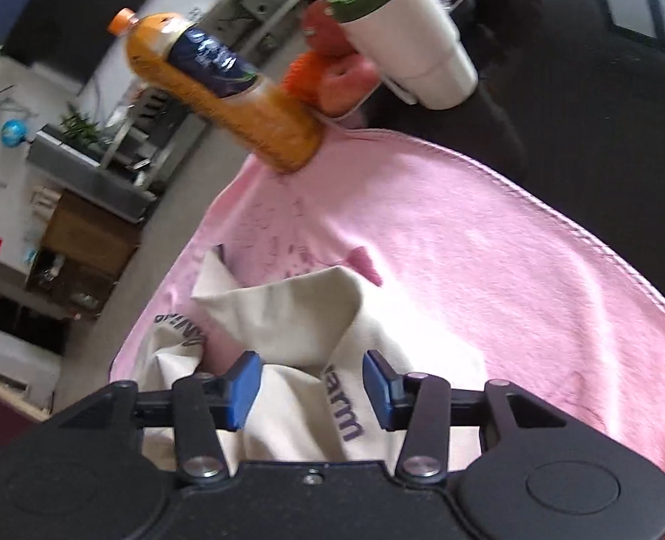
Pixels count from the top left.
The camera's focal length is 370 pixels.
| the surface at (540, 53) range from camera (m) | 0.272 |
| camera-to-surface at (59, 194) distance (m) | 1.906 |
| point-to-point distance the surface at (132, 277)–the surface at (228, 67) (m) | 2.062 |
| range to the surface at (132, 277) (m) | 2.064 |
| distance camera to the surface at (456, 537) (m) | 0.041 |
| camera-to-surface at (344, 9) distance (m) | 0.249 |
